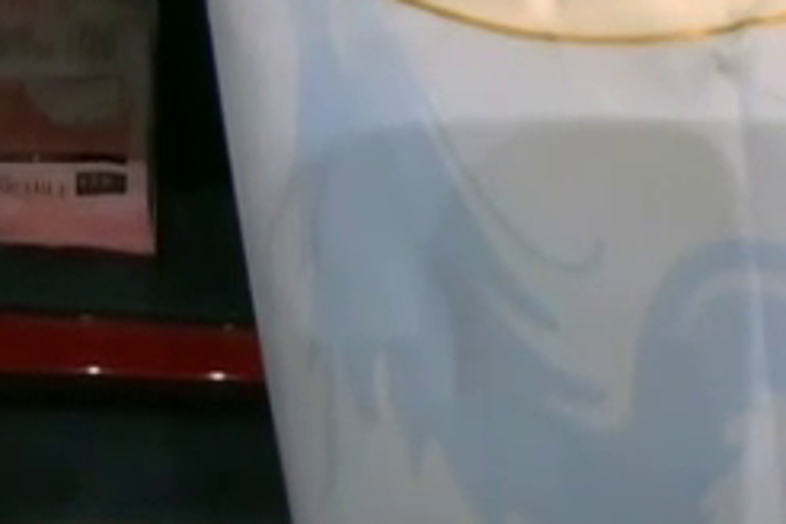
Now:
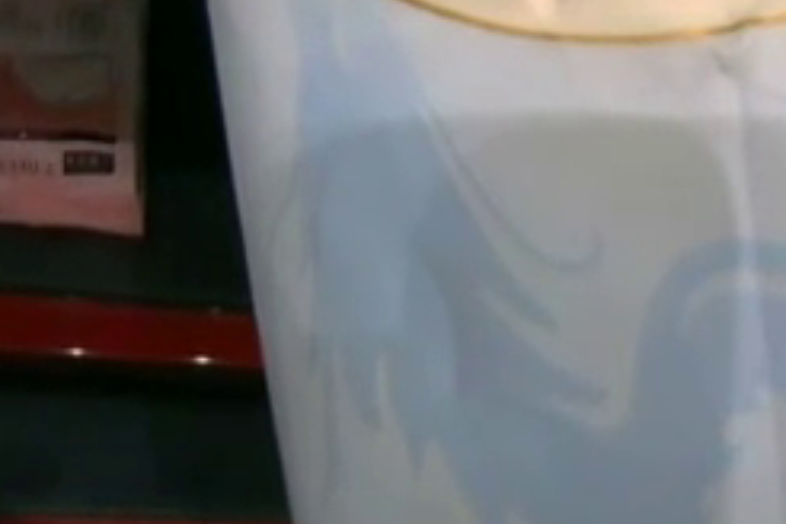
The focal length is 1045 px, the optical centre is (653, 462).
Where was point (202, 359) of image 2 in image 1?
[218, 375]
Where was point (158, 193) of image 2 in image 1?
[169, 212]
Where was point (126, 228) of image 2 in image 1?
[138, 247]
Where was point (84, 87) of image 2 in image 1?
[96, 109]
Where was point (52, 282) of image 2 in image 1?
[67, 302]
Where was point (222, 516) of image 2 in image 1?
out of view
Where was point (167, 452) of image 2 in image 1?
[183, 465]
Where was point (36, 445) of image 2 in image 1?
[54, 461]
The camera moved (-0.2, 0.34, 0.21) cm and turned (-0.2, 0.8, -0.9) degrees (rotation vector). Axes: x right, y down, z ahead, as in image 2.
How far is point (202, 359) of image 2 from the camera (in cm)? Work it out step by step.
Same point in image 1: (218, 375)
Lens distortion: small
Corrected for the turn = (218, 375) rotated by (0.2, -0.8, 0.9) degrees = (202, 364)
Parallax in y = 364 - 359 = 5 px, too small to triangulate
Depth by eye ~ 68.0 cm
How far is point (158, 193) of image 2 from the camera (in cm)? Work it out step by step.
Same point in image 1: (169, 212)
Lens distortion: small
Corrected for the turn = (169, 212) rotated by (0.2, -0.8, 0.9) degrees = (155, 199)
Parallax in y = 199 - 193 = 6 px, too small to triangulate
Depth by eye ~ 66.1 cm
